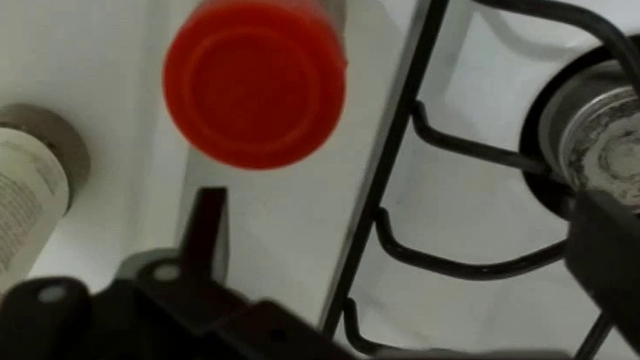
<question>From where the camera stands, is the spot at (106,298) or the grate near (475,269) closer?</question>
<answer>the spot at (106,298)</answer>
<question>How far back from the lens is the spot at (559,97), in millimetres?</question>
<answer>approx. 285 mm</answer>
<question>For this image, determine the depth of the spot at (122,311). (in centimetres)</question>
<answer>approx. 11.1 cm</answer>
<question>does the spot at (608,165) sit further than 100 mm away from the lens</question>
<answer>yes</answer>
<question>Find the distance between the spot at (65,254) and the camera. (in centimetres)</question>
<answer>approx. 27.2 cm</answer>
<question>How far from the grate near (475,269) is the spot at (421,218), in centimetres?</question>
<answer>approx. 4.1 cm</answer>
